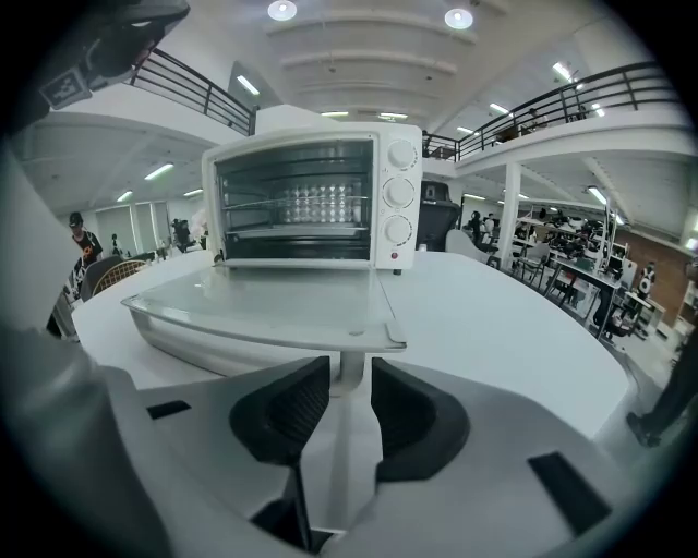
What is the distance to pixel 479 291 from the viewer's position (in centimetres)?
27.8

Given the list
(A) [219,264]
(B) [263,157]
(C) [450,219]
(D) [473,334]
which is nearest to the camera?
(D) [473,334]

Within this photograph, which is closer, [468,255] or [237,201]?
[237,201]

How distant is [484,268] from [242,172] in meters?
0.677

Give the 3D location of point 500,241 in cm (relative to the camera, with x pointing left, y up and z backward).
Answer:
(-320.0, 78.0, -272.5)

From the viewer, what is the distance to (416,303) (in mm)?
248

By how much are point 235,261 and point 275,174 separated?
0.228 m

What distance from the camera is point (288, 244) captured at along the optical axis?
338 mm

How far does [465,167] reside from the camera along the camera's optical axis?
11.535 ft

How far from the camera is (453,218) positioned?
1195 mm

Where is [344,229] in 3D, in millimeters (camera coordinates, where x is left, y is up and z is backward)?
(11, 91, -299)

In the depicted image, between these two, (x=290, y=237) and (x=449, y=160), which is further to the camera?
(x=449, y=160)

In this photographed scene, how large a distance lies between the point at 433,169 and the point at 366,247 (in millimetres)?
5399

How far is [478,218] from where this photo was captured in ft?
10.013

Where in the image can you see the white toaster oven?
(311, 202)

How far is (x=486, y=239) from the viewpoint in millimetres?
3286

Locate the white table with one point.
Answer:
[491,328]

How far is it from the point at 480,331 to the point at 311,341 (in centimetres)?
21.4

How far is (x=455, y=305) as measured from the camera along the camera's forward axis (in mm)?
238
